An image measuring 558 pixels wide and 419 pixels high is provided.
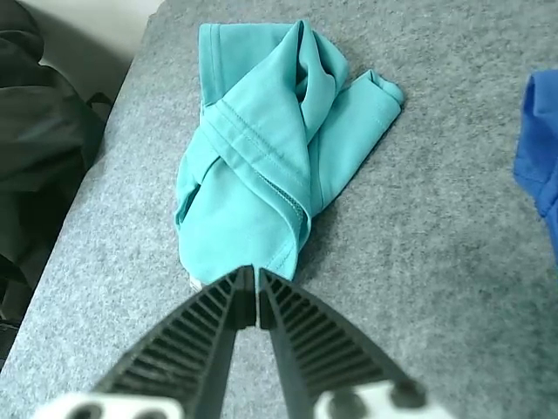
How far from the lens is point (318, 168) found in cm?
26.2

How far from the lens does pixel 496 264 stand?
7.66 inches

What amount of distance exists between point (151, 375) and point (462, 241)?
0.176m

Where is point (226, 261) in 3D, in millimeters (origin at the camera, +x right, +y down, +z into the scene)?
(-32, 33, 249)

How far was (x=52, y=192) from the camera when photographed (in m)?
0.459

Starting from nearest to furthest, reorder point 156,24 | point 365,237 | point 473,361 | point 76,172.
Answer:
point 473,361
point 365,237
point 76,172
point 156,24

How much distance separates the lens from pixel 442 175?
8.99 inches

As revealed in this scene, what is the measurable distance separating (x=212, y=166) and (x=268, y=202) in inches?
2.29

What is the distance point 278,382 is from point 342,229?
0.099m

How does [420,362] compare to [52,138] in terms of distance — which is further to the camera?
[52,138]

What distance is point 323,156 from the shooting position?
0.265m

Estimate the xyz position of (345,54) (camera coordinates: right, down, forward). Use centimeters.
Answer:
(5.5, -12.4, 31.5)

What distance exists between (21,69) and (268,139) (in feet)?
1.188

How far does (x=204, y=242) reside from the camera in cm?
26.2

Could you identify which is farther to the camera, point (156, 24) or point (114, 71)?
point (114, 71)

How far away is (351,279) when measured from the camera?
0.760 ft

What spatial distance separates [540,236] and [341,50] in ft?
0.679

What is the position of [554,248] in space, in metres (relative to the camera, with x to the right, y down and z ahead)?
(0.126, 0.017, 0.179)

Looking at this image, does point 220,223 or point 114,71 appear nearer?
point 220,223

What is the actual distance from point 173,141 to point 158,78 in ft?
0.396

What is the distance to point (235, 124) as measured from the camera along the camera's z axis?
0.271m

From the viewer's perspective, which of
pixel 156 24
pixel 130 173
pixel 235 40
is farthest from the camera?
pixel 156 24

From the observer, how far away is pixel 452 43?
0.263 meters
